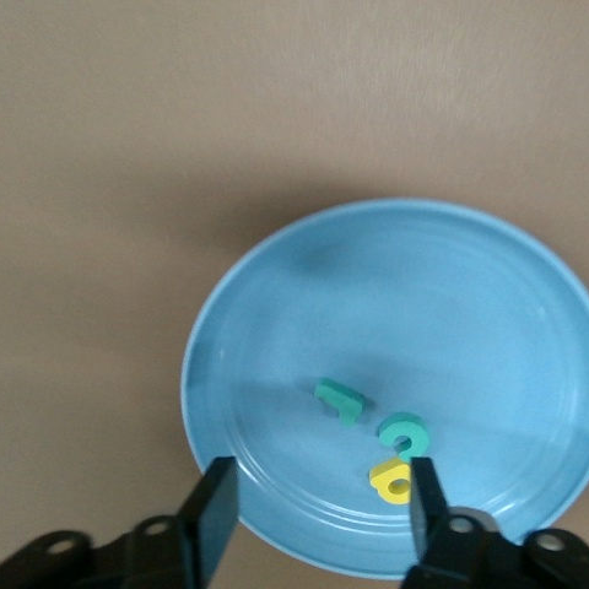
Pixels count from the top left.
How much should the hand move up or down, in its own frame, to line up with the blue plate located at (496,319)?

48 millimetres up.

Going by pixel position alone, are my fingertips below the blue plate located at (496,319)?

Yes.

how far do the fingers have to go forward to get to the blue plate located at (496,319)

63 millimetres.

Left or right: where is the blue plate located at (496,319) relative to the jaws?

Right.

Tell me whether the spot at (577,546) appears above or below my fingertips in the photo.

Below.

